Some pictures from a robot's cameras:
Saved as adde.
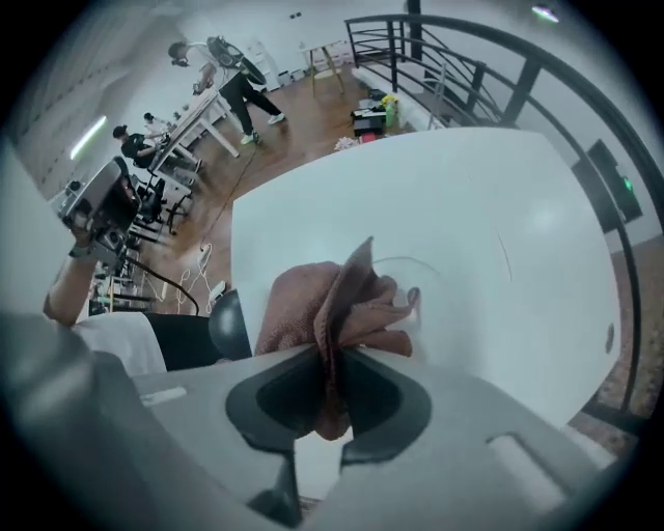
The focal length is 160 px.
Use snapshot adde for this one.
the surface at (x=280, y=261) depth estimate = 0.22 m
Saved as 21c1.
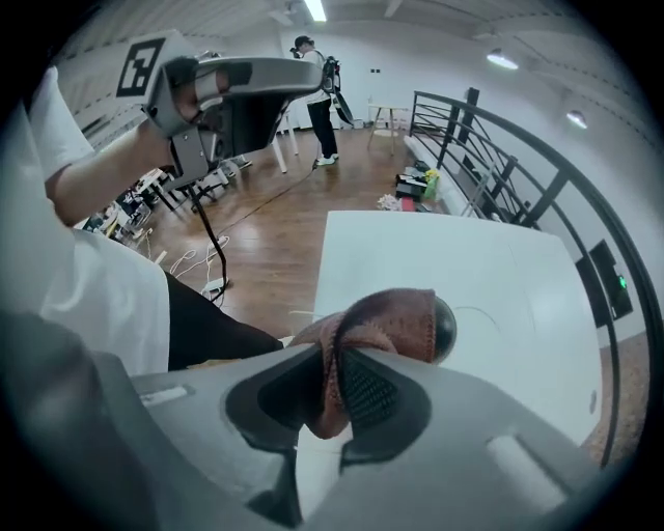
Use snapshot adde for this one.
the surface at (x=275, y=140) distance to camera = 1.53 m
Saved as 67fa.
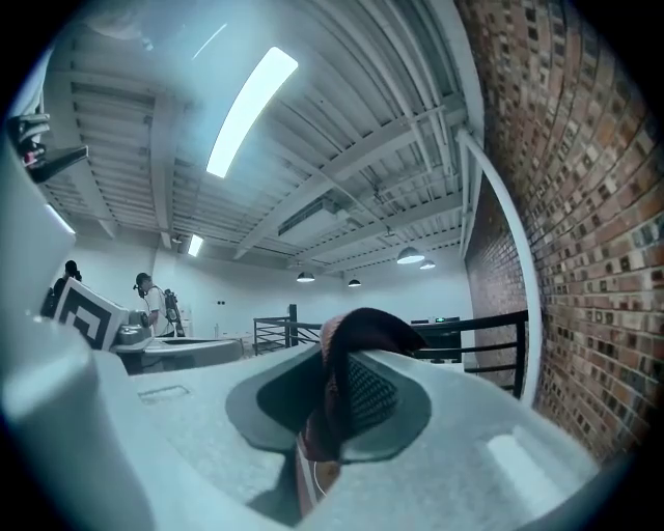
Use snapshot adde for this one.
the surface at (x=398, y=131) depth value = 1.11 m
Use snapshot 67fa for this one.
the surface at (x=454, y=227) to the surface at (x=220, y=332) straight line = 7.19 m
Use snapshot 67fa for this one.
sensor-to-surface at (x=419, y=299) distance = 5.18 m
